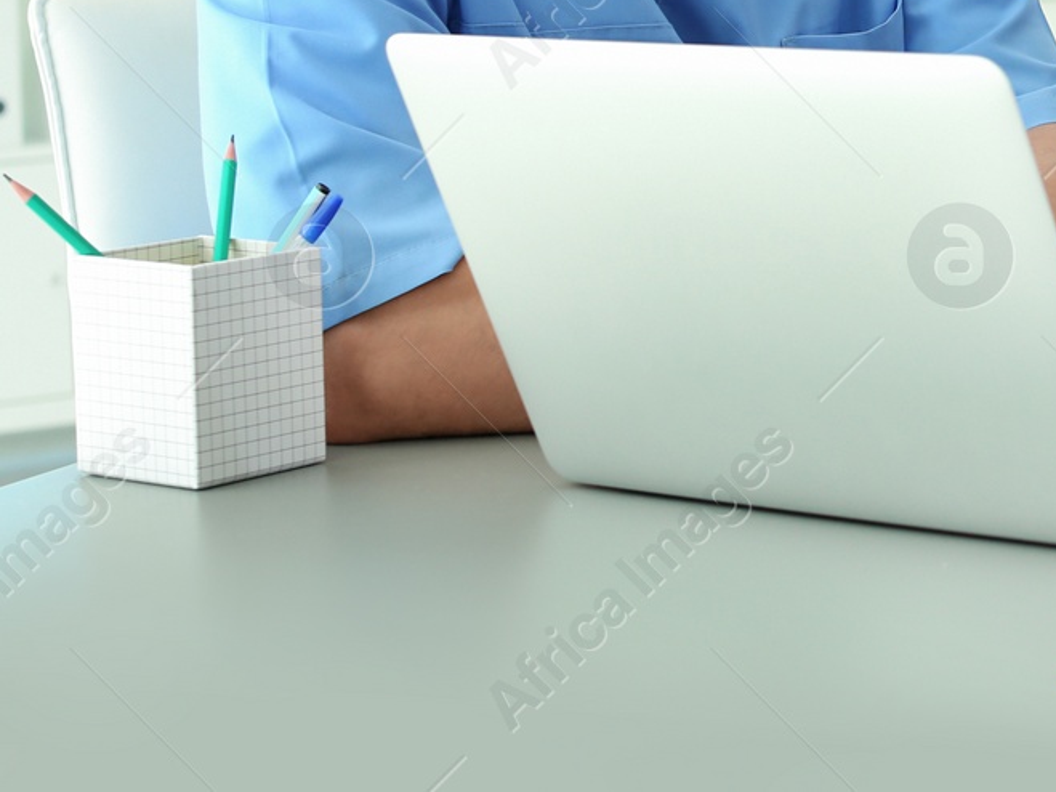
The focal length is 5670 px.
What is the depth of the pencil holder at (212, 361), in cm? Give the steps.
Edges: (73, 361), (323, 361)
True span ~ 12.7 cm
Apparent span = 323 - 73 = 250 px
Depth = focal length * true span / apparent span = 5670 * 12.7 / 250 = 288.0 cm
